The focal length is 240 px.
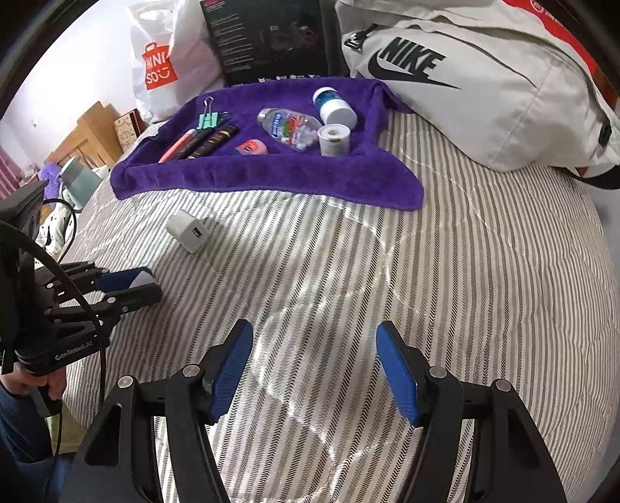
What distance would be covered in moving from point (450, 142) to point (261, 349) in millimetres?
292

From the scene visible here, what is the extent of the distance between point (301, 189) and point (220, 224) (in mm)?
81

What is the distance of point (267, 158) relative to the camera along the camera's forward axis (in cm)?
18.5

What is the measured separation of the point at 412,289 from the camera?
154 millimetres

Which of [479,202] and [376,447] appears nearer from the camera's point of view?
[376,447]

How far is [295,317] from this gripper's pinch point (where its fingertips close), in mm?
31

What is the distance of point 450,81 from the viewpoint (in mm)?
158

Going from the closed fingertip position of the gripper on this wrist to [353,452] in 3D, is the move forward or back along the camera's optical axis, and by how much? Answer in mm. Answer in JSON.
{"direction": "back", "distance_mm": 20}

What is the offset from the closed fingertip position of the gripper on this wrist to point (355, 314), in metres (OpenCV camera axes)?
(0.025, -0.003, 0.023)

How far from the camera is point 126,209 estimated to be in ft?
0.833

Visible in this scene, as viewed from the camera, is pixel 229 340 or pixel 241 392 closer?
pixel 229 340

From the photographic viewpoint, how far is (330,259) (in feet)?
0.571

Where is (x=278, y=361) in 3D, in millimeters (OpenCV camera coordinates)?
(-24, 63, 143)

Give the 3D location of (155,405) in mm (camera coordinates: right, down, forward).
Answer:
(-56, 49, 58)

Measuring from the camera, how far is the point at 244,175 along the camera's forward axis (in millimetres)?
203

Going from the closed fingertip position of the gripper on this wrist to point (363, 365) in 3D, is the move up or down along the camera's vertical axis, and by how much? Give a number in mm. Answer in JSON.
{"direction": "down", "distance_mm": 26}

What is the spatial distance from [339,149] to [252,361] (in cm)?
18.8

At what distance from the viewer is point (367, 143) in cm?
17.7

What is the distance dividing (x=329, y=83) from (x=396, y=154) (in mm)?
163

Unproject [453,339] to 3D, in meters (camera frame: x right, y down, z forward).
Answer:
(0.092, 0.051, 0.134)

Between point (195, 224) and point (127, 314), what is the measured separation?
0.114 meters

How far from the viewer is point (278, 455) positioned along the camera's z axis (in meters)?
0.112

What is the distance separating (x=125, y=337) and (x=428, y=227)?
0.285m

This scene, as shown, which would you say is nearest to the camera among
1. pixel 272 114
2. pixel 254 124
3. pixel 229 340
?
pixel 229 340

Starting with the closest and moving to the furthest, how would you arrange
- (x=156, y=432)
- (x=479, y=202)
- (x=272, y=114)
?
(x=156, y=432) → (x=479, y=202) → (x=272, y=114)

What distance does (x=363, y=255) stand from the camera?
17.2 centimetres
